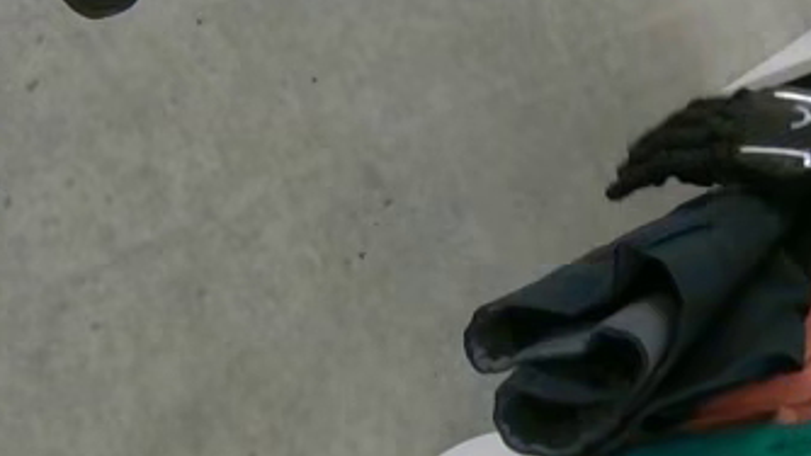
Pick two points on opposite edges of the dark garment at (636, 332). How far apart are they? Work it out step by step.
Actual span ≈ 19.8 cm
Endpoints: (496, 395), (793, 263)
Span in pixels = √((793 - 496)² + (395 - 263)²) = 325 px
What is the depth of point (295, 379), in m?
0.83
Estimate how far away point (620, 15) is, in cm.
149.2
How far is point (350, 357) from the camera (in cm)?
88.4
